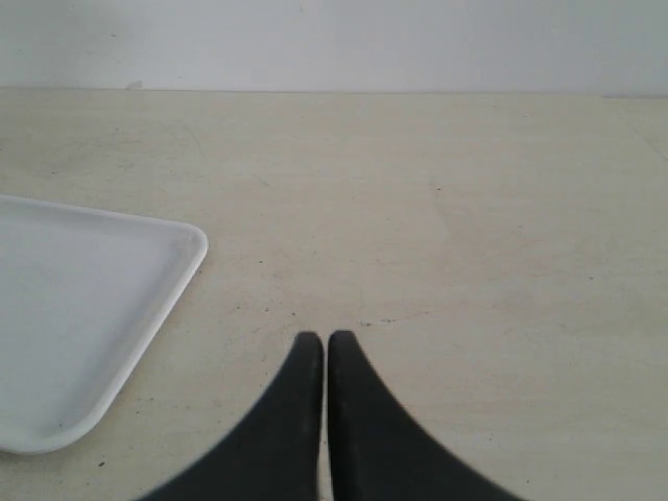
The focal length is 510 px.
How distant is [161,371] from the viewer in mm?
314

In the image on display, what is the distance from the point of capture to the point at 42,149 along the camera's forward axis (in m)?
0.53

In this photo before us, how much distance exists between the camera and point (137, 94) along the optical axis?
647mm

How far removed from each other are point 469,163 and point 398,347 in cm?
25.5

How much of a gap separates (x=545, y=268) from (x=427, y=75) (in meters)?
0.34

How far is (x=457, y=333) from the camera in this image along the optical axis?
0.34m

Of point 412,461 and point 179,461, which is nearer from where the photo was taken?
point 412,461

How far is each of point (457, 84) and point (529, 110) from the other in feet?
0.31

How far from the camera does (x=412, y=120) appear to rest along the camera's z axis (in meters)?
0.60

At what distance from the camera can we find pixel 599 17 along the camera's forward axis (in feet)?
1.97

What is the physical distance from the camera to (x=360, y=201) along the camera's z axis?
462mm

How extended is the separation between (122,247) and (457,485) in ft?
1.27

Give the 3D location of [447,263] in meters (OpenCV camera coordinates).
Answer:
(0.088, 0.027, 0.396)

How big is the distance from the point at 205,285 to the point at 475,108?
414mm

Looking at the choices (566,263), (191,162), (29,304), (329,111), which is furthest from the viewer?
(329,111)

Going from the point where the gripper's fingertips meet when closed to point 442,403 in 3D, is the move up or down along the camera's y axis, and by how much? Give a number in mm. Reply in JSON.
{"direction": "down", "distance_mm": 69}

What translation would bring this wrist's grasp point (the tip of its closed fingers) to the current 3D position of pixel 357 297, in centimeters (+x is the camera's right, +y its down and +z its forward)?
(1.8, 1.8, 24.4)

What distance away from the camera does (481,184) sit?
489mm

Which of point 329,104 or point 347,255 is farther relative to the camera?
point 329,104

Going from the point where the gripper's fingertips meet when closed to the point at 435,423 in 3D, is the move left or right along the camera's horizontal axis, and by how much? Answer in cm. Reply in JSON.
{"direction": "right", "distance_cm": 5.8}

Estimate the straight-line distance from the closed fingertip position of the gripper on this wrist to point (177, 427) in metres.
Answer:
0.20

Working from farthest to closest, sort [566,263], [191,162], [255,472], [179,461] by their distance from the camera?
[191,162] > [566,263] > [179,461] > [255,472]

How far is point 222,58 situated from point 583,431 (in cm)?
54.3

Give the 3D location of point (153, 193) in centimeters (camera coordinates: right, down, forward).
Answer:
(-16.2, -3.1, 46.9)

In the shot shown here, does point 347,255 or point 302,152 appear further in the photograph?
point 302,152

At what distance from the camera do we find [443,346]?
0.33 m

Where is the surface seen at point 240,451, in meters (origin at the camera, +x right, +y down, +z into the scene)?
(-0.012, 0.030, 0.070)
